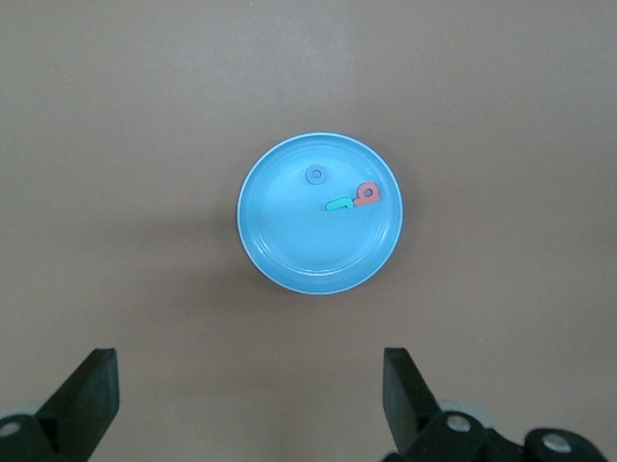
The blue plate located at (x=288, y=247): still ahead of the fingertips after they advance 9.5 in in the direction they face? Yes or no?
Yes.
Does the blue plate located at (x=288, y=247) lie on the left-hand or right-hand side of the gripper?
Right.
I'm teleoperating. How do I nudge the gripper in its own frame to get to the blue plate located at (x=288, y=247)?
0.7 in right / 1.8 in down / 15.4 in forward.
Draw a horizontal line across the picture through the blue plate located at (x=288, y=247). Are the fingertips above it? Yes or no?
No.
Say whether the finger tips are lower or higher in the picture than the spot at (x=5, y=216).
Lower.
